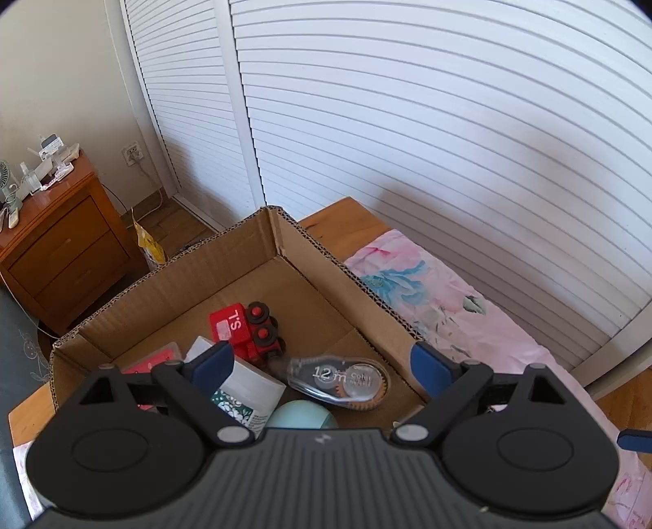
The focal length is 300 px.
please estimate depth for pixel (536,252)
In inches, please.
about 12.5 inches
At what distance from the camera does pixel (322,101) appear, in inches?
about 16.0 inches
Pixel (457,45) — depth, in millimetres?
about 226 millimetres
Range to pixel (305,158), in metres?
about 0.523 metres
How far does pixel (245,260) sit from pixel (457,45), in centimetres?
about 31.6 centimetres
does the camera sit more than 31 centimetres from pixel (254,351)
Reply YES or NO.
NO
